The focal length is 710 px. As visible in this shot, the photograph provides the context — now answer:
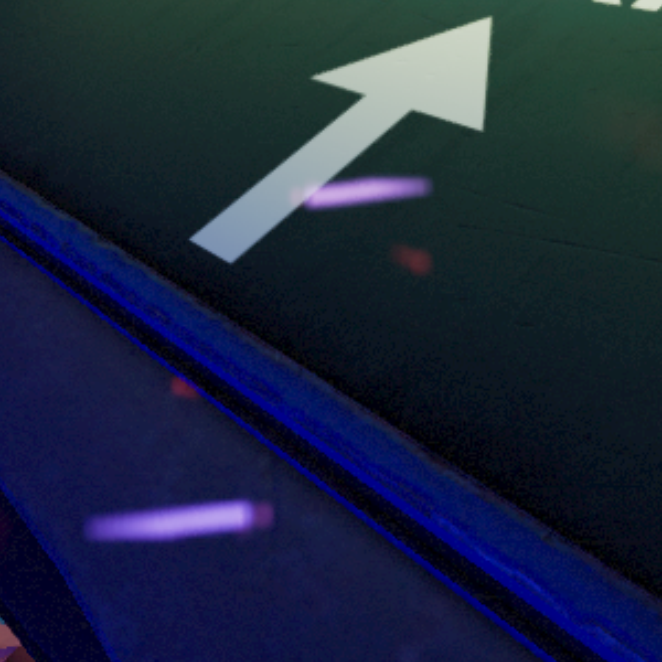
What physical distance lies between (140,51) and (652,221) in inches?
107

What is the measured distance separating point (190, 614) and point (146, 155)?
1.89 m

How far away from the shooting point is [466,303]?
2.18m

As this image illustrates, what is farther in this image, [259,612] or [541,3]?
[541,3]

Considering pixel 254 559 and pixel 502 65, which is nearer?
pixel 254 559

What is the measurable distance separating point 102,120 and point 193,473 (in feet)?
5.77

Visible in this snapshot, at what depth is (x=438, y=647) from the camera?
7.17 ft

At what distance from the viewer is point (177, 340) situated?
85.0 inches

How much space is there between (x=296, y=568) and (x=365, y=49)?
2.28 meters

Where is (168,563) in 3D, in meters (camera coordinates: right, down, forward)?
(-0.59, 0.84, 2.50)

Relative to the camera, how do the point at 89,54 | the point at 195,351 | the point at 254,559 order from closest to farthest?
1. the point at 195,351
2. the point at 254,559
3. the point at 89,54

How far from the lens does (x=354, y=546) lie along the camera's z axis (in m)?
2.43

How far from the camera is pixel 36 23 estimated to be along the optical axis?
4221 millimetres

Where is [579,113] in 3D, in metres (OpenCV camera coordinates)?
(0.90, -0.80, 2.67)

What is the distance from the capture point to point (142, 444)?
2863 mm

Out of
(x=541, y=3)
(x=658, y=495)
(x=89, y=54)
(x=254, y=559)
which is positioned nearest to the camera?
(x=658, y=495)

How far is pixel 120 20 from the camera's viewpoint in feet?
13.1

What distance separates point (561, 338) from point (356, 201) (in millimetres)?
920

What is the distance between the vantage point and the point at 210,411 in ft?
9.55

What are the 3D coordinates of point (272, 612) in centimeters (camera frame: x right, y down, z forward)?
(-20, 94, 233)

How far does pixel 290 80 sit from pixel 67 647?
13.9ft

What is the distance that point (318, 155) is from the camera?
9.20 ft

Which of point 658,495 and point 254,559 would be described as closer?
point 658,495
